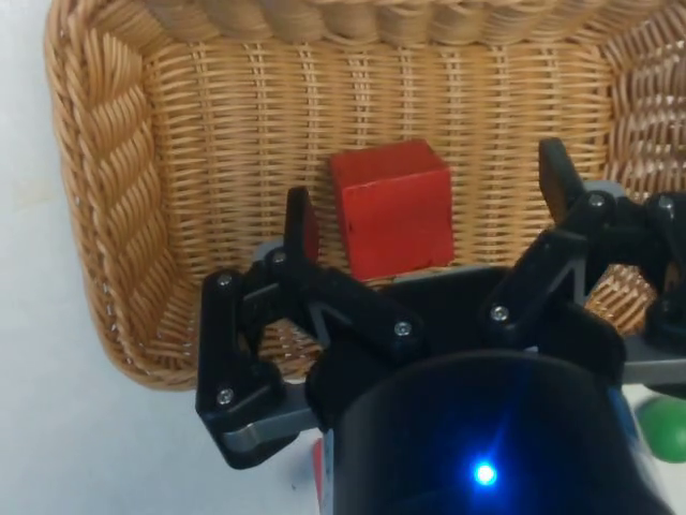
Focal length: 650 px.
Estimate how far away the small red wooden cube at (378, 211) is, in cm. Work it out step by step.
Actual span ≈ 5.2 cm
Edge pixels: (339, 219), (451, 198)
Span in the image = √((451 - 339)² + (219 - 198)²) = 114 px
Distance from the camera = focal length · actual span / span in the image = 650 · 5.2 / 114 = 29.6 cm
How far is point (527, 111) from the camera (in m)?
0.34
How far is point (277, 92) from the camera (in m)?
0.32
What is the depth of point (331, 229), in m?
0.36
